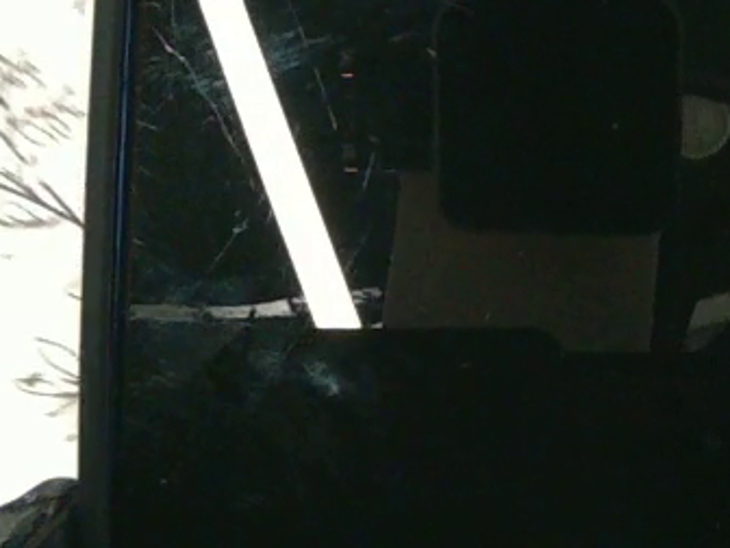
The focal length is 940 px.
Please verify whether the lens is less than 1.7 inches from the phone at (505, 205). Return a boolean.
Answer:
False
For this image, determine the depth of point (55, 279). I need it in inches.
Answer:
4.9 inches.
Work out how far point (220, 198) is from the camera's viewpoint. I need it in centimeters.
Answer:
8.4 centimeters.
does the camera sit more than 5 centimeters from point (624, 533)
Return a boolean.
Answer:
True
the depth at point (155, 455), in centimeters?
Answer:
8.8 centimeters.
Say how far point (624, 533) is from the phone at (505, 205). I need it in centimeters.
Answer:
3.2 centimeters.
